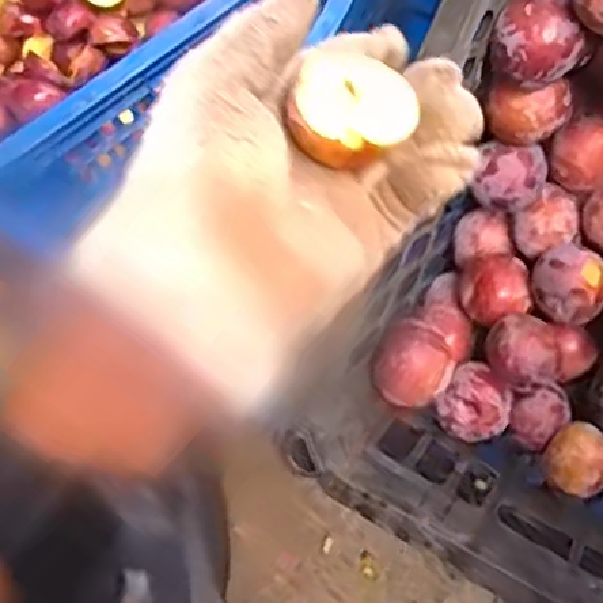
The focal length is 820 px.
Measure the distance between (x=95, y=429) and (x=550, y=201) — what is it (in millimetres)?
344

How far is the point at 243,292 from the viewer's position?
0.939 feet

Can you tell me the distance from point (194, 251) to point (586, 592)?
0.961 feet

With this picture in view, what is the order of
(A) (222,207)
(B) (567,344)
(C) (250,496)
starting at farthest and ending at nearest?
(C) (250,496), (B) (567,344), (A) (222,207)

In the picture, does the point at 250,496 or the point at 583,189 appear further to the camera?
the point at 250,496

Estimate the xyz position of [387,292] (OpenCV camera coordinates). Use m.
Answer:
(0.053, -0.006, 0.494)

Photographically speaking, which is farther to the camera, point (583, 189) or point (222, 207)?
point (583, 189)

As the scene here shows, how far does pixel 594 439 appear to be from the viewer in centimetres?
49.2

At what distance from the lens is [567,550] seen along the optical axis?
1.506 ft

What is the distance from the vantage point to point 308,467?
0.448 m

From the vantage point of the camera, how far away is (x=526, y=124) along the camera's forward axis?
0.466 m

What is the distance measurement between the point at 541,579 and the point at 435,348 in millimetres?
138

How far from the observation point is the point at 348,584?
2.514 ft

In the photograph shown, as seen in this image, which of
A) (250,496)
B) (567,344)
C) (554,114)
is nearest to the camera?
(554,114)

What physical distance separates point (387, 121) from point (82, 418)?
5.99 inches

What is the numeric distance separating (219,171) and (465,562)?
0.271m

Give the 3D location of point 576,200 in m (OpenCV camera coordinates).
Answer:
(0.180, -0.066, 0.515)

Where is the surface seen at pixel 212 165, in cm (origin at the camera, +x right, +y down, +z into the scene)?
(-2.9, -4.6, 27.4)

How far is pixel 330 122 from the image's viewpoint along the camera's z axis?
309mm

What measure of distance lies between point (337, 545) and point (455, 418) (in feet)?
1.009

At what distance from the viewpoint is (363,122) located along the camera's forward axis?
1.020ft

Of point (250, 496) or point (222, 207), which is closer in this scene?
point (222, 207)

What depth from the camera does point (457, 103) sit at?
1.036ft
